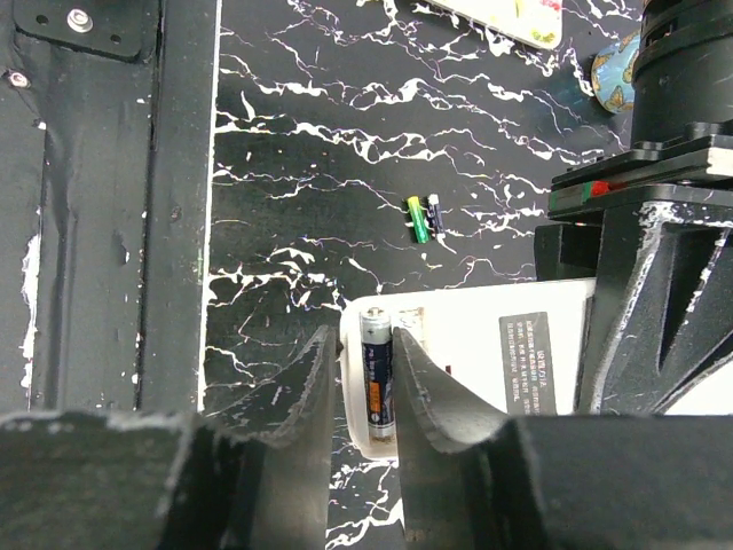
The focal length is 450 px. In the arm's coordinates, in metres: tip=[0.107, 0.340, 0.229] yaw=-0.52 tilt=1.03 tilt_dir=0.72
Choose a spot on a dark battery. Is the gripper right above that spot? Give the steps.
Dark battery: pixel (377, 384)
Going straight down, the gripper lands at: (365, 338)
Gap right in the picture ≈ 0.001 m
Gap up in the picture ≈ -0.014 m
Picture right, in the arm's axes = (cos(yaw), sin(yaw)) = (cos(-0.52), sin(-0.52)) = (0.868, -0.497)
Picture up, in the arm's axes = (-sin(yaw), cos(yaw)) = (0.497, 0.868)
Move = gap right · picture right + gap up · picture up = 0.001 · (0.868, -0.497) + (-0.014) · (0.497, 0.868) = (-0.006, -0.013) m
Target = tip + move = (0.107, 0.340) + (-0.006, -0.013) = (0.101, 0.327) m
Length of the move = √((-0.006)² + (-0.013)²) = 0.014 m
Lined up (within 0.02 m)? 0.014 < 0.02, so yes
